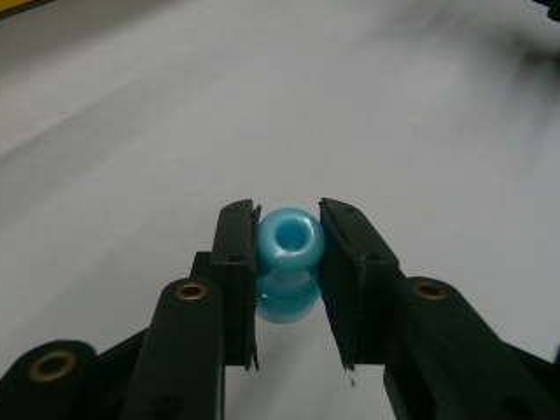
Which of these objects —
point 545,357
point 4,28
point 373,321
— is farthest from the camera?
point 4,28

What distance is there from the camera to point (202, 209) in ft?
0.576

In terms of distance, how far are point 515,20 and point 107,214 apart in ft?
1.297

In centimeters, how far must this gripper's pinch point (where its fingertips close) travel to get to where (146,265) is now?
7.0

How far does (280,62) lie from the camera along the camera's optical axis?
255mm

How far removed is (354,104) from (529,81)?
158 mm

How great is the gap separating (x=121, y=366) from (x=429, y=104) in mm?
256

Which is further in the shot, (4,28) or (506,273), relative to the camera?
(4,28)

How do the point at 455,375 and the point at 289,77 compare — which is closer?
the point at 455,375

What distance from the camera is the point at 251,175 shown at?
0.193m

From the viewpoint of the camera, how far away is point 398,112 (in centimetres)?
25.0

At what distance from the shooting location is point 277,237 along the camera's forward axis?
85 mm

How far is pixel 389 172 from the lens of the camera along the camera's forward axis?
0.217 metres

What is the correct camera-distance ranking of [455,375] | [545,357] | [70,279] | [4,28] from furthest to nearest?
[4,28], [545,357], [70,279], [455,375]

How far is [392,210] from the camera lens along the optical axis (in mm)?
201

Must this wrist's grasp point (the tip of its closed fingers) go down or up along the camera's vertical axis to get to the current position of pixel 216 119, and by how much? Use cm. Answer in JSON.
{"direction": "up", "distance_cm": 5.8}

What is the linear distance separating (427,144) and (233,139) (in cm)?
11.9

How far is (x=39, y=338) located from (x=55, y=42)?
0.181 meters

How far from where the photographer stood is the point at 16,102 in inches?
7.34

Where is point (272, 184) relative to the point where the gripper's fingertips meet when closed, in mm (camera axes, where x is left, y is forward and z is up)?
(4, 80, 20)

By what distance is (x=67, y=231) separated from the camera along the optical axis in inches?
6.05

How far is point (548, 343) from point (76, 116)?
0.819ft

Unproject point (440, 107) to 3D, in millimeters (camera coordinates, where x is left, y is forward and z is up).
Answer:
(-106, 262, 68)

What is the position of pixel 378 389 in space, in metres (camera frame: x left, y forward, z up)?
(-0.037, 0.148, -0.068)

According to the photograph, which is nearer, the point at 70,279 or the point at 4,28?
the point at 70,279

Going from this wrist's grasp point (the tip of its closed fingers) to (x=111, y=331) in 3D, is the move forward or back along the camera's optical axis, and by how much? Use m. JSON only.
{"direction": "forward", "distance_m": 0.022}

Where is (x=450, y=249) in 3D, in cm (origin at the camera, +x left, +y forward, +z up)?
(-8.4, 19.5, -1.9)
